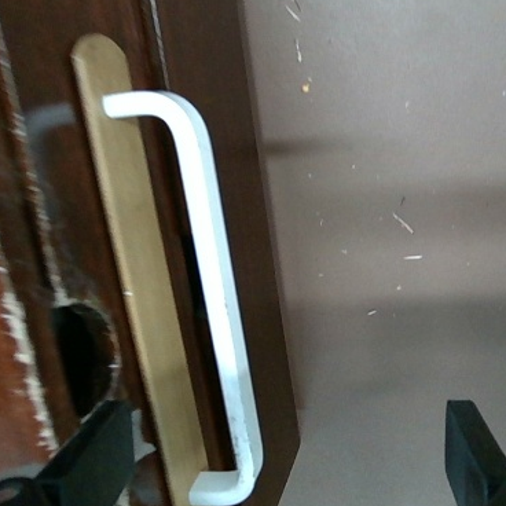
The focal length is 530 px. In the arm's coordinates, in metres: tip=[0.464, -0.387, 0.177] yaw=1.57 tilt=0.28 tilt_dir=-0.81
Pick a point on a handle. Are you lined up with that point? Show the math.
Handle: at (215, 488)
Where the gripper would land: (366, 230)
Offset right in the image ~ -0.040 m
Offset up in the image ~ -0.061 m
Image right, in the arm's axes = (cos(yaw), sin(yaw)) = (cos(1.57), sin(1.57)) = (0.001, 1.000)
Image up, in the arm's axes = (-sin(yaw), cos(yaw)) = (-1.000, 0.001)
Move = offset right * image right + offset up * image up = -0.040 * (0.001, 1.000) + (-0.061) * (-1.000, 0.001) = (0.061, -0.040) m
Target = tip + move = (0.464, -0.387) + (0.061, -0.040) = (0.525, -0.427) m
Length of the move = sqrt(0.061**2 + (-0.040)**2) = 0.073 m
Lined up (within 0.02 m)? 0.073 >= 0.02, so no
